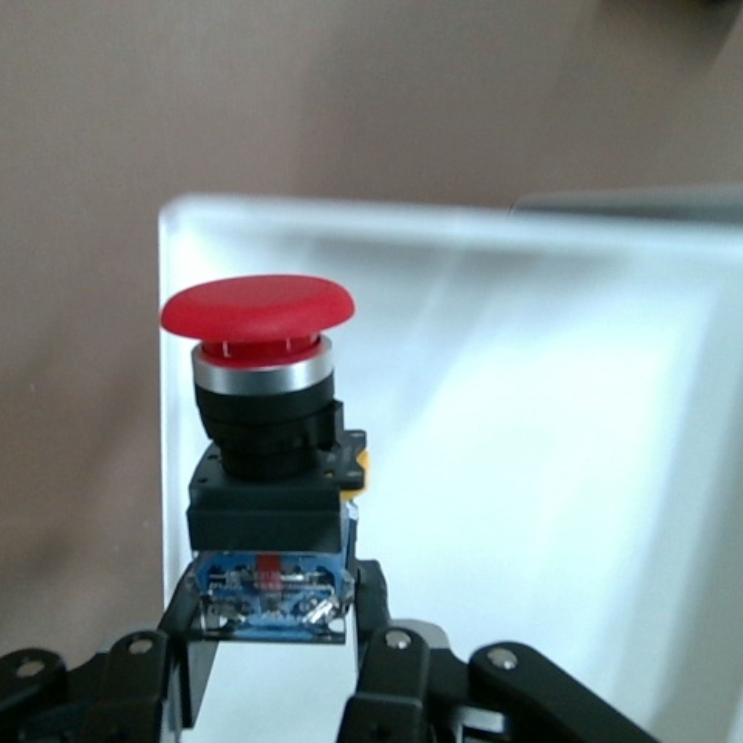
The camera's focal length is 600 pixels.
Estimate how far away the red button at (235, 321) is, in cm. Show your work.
Real size ≈ 3.8 cm
Opposite edges: (166, 328), (351, 312)
Size in pixels = √((351 - 166)² + (328 - 312)²) = 186 px
Depth = focal length · real size / size in pixels = 600 · 3.8 / 186 = 12.3 cm
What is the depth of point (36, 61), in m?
0.296
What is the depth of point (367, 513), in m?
0.315
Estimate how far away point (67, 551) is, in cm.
38.0
